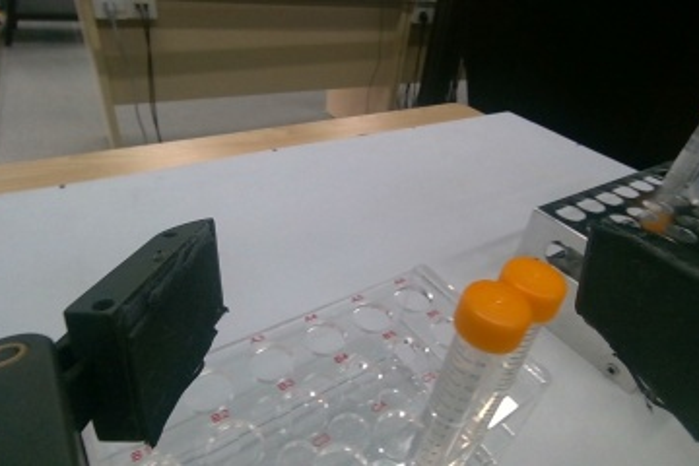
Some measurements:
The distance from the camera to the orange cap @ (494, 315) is 11.9 cm.
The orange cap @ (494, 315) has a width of 1.9 cm.
